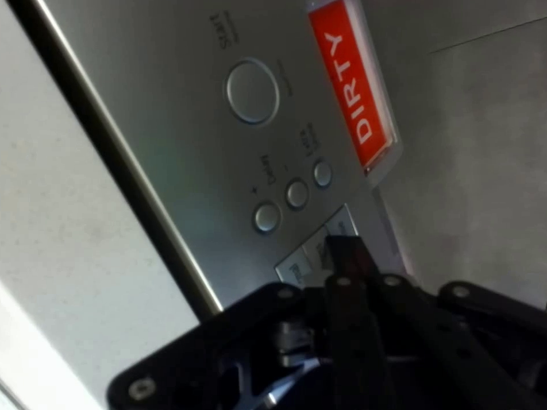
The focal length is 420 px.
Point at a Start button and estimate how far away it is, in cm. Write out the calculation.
Position in the image: (251, 92)
Endpoints: (241, 61), (264, 123)
Apparent size = sqrt((264 - 241)^2 + (123 - 61)^2) = 66 px
Actual size ≈ 2.2 cm
Distance = focal length * actual size / apparent size = 420 * 2.2 / 66 = 14.0 cm
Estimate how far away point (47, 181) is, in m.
0.107
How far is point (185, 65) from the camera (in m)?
0.130
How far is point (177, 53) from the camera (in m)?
0.128
